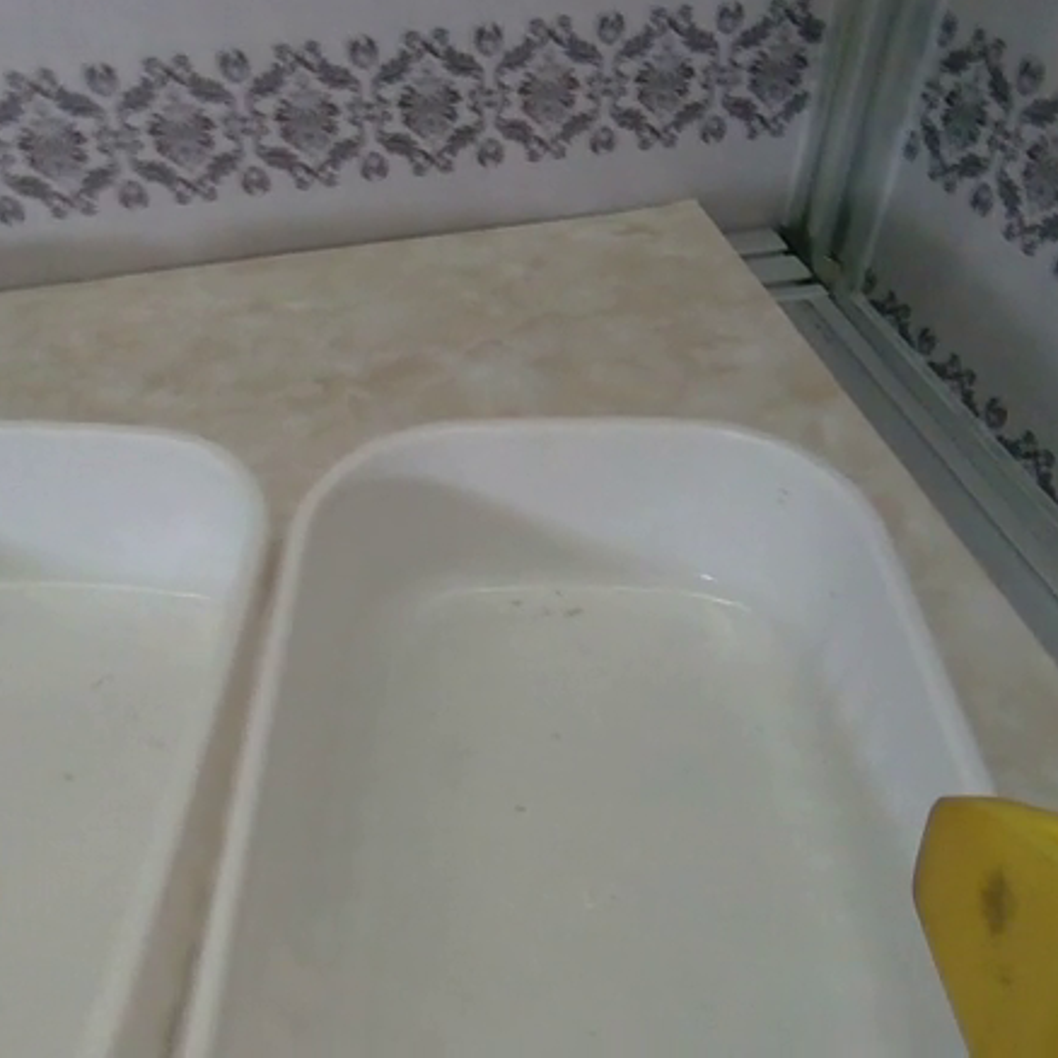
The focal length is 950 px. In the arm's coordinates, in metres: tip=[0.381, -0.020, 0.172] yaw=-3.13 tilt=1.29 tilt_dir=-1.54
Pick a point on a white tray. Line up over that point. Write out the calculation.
White tray: at (609, 733)
Spot straight below the gripper: below the picture
Gap right in the picture ~ 0.039 m
Gap up in the picture ~ 0.118 m
Picture right, in the arm's axes = (cos(yaw), sin(yaw)) = (cos(-3.13), sin(-3.13)) = (-1.000, -0.012)
Picture up, in the arm's axes = (-sin(yaw), cos(yaw)) = (0.012, -1.000)
Move = gap right * picture right + gap up * picture up = 0.039 * (-1.000, -0.012) + 0.118 * (0.012, -1.000) = (-0.038, -0.118) m
Target = tip + move = (0.381, -0.020) + (-0.038, -0.118) = (0.343, -0.138) m
Distance to move = sqrt((-0.038)**2 + (-0.118)**2) = 0.124 m
Lined up before moving (within 0.02 m)? 0.124 >= 0.02, so no
